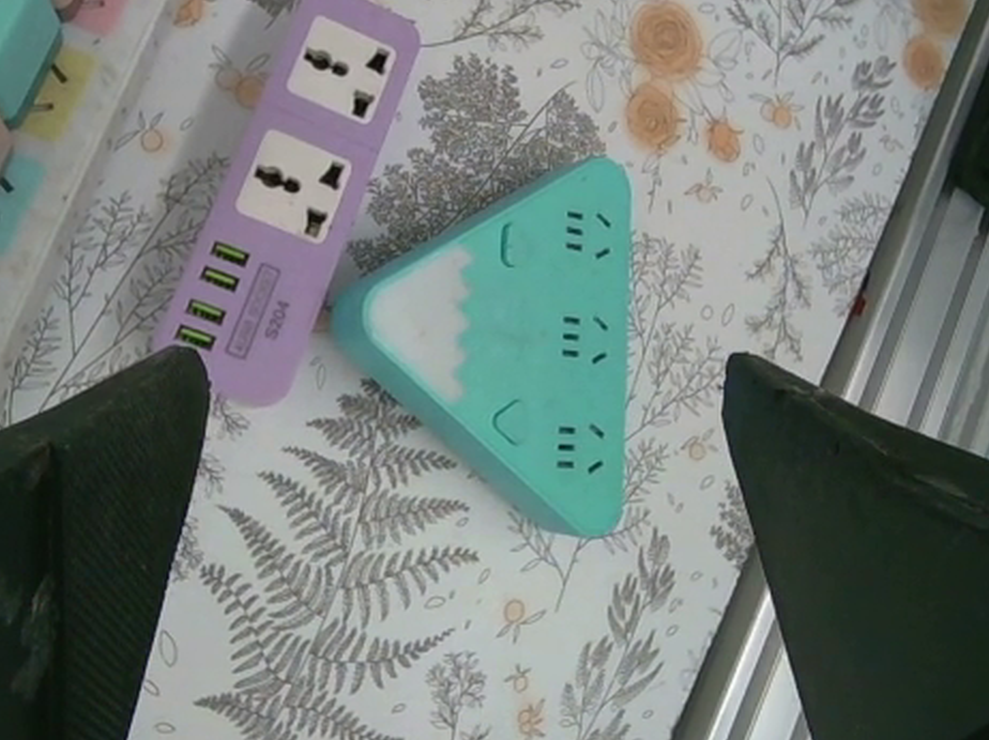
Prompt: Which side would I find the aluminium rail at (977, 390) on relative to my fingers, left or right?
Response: Right.

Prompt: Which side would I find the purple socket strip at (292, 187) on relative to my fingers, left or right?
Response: Left.

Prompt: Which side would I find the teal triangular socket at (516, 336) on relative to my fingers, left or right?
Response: Right.

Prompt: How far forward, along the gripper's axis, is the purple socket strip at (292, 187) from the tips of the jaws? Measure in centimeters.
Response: 13.7cm.

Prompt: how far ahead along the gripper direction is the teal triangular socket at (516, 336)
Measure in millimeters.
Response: 99mm.

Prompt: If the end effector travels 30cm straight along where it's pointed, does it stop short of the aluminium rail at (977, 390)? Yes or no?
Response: No.

